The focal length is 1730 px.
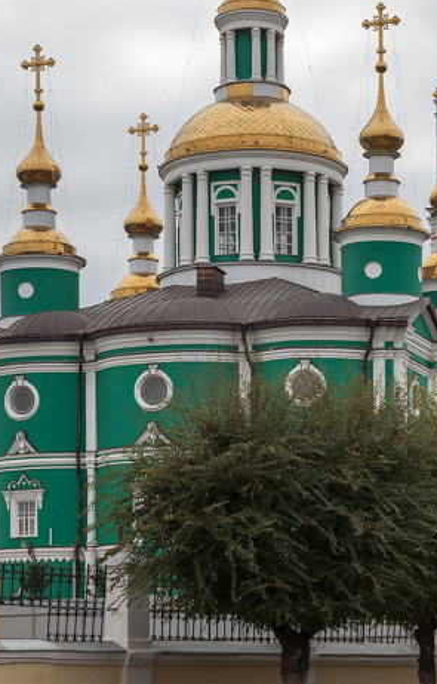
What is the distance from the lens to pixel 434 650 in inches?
1011

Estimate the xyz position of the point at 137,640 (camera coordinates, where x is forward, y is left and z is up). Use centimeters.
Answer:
(2305, 107, -392)

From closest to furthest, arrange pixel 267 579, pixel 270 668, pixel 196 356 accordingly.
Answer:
pixel 267 579 < pixel 270 668 < pixel 196 356

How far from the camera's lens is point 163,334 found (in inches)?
1808

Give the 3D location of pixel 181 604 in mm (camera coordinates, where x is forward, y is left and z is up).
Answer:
(21620, 458, -3245)

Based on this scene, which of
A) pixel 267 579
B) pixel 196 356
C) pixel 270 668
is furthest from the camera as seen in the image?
pixel 196 356

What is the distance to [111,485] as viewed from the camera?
2309cm

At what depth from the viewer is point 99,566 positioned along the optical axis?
23487 mm

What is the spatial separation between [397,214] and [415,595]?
1065 inches

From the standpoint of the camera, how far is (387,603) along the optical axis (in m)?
21.7

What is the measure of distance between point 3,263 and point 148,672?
3070 centimetres

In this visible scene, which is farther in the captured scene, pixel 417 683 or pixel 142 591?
pixel 417 683

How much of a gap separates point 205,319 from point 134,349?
83.5 inches

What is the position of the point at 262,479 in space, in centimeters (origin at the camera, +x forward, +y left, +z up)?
(2118, -54, -168)

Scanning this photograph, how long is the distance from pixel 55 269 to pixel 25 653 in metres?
31.7

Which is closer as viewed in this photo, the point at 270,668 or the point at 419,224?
the point at 270,668

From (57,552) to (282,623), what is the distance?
86.0 feet

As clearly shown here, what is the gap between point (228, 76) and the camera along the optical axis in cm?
5485

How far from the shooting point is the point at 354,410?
22.7 m

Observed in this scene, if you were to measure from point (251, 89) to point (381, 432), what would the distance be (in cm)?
3317

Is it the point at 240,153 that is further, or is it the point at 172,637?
the point at 240,153

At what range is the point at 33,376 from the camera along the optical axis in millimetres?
48567

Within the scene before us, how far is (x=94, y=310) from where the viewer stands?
165ft
